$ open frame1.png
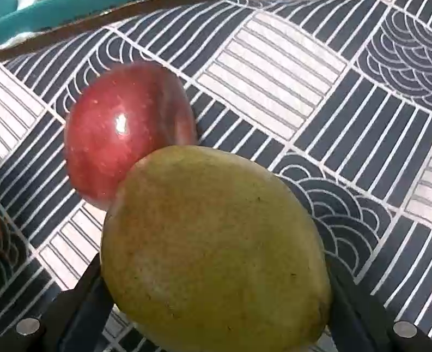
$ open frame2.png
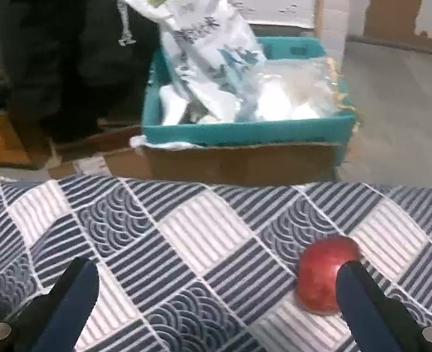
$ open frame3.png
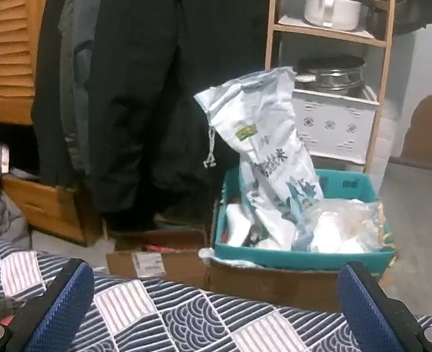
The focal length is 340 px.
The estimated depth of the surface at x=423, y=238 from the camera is 112.8 centimeters.
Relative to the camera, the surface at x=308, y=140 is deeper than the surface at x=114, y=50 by 22.8 centimeters.
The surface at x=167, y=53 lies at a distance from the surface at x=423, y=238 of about 114.8 centimeters.
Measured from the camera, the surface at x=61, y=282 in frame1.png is 17.2 centimeters away.
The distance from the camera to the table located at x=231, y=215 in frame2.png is 36.7 centimeters.
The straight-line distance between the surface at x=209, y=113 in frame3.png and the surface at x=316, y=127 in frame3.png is 32.8 centimeters.
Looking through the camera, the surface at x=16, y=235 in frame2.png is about 36.4 centimeters away.
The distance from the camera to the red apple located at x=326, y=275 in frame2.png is 27.8 centimeters.
